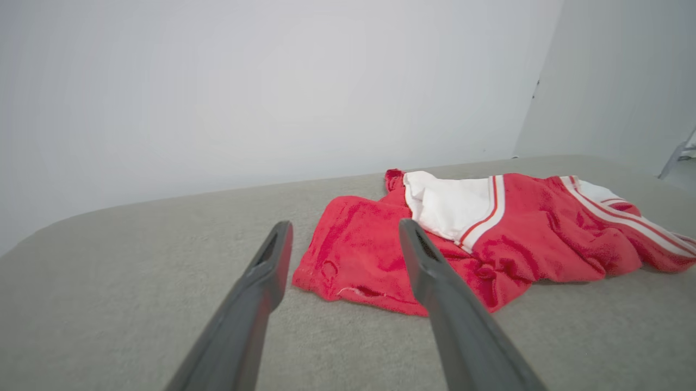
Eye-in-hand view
**What's the z-distance of the spot at [121, 196] from the camera? Roughly is fine. Say it as you would aloud.**
twenty inches

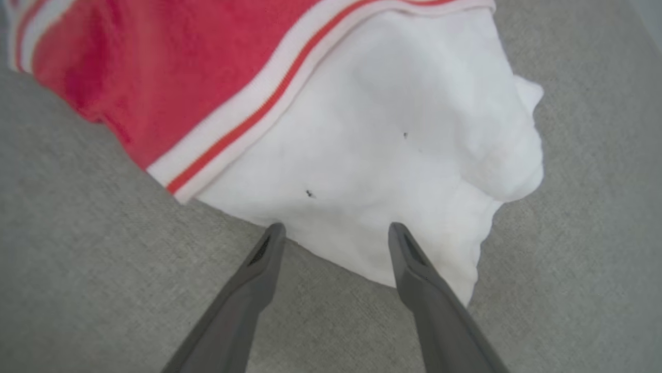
**What's the z-distance of the spot at [118, 185] from the camera? Roughly is fine. Say it as you would aloud.**
four inches

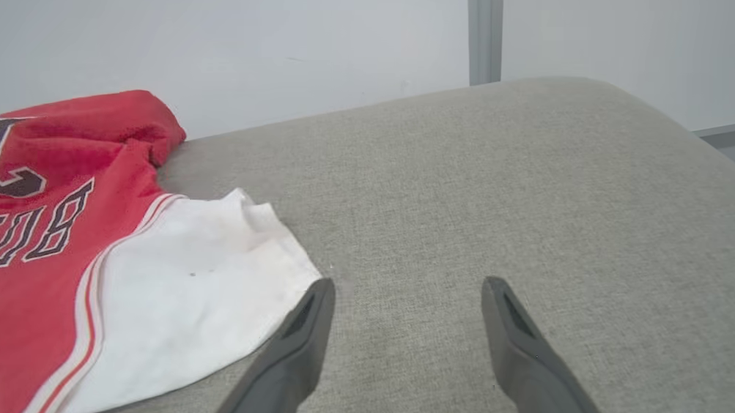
**What's the z-distance of the spot at [219, 25] from the camera? Roughly is fine. Say it as you would aloud.**
nineteen inches

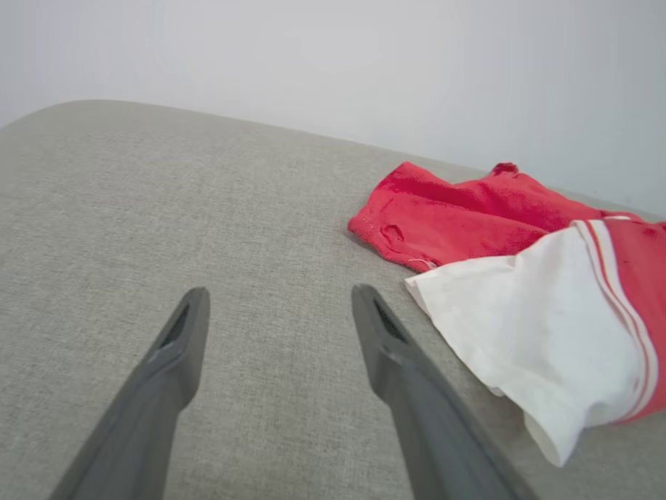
**What's the z-distance of the spot at [46, 79] from the camera? Roughly is fine. Say it as you would aloud.**
twenty inches

